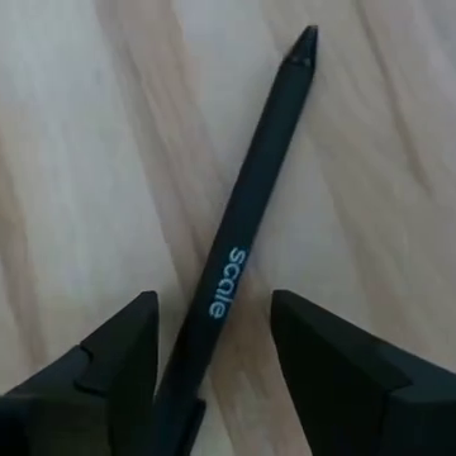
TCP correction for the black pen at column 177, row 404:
Left: 0.4 inches, then down: 1.0 inches
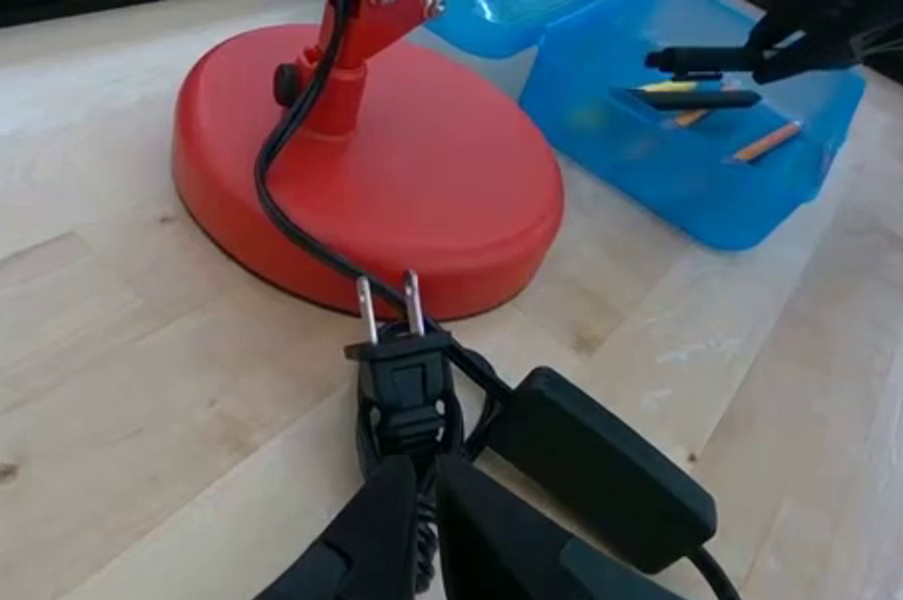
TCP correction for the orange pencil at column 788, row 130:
Right: 9.2 inches, then up: 2.2 inches
